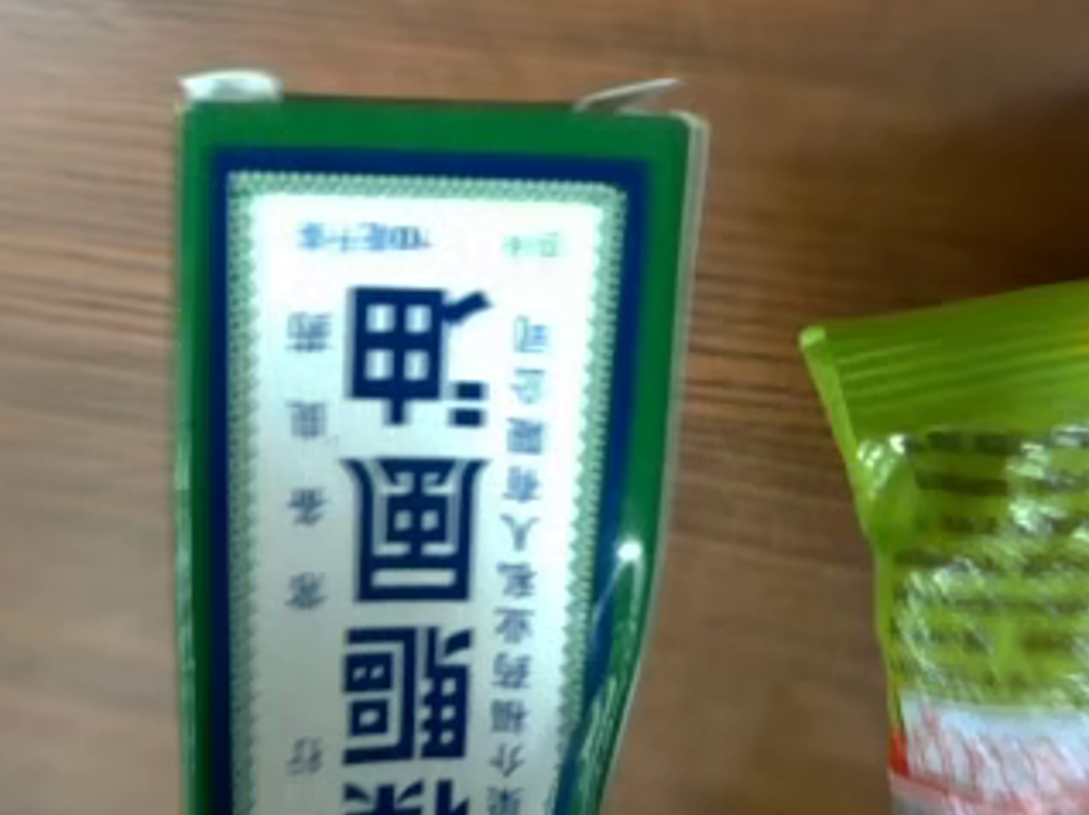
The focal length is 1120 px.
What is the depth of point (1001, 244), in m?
0.154
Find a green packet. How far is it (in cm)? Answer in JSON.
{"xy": [436, 248], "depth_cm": 6.1}
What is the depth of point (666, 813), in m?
0.208
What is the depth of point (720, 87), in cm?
15.3
